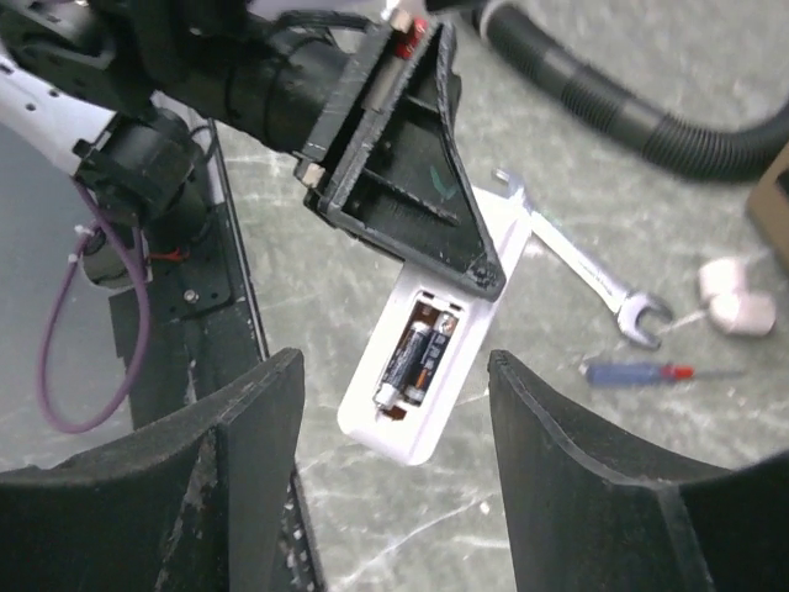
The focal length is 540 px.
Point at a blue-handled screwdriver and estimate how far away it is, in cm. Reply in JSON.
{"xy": [605, 373], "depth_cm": 44.7}
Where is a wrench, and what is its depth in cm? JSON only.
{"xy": [631, 302], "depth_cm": 47.3}
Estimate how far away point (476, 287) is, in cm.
23.6
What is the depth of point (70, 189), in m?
0.563
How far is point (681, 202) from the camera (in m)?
0.520
